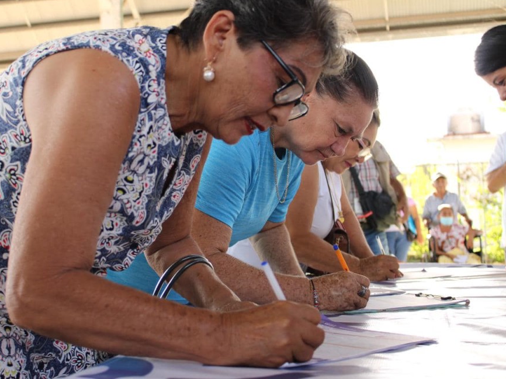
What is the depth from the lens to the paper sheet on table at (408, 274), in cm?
293.4
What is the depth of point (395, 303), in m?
1.78
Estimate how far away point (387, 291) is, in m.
2.17
